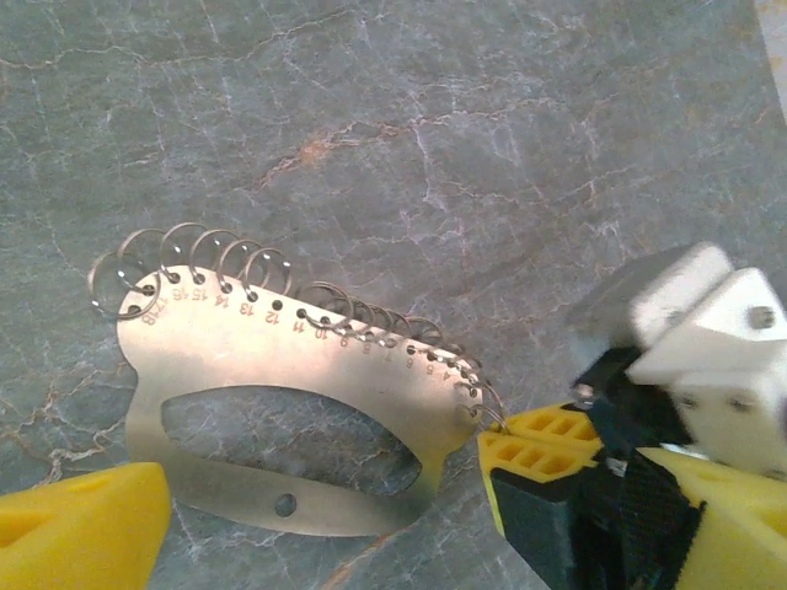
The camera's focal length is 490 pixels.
wondering how long the numbered steel plate is
Give it in metres. Tell me briefly.
Answer:
It's 0.133 m long.
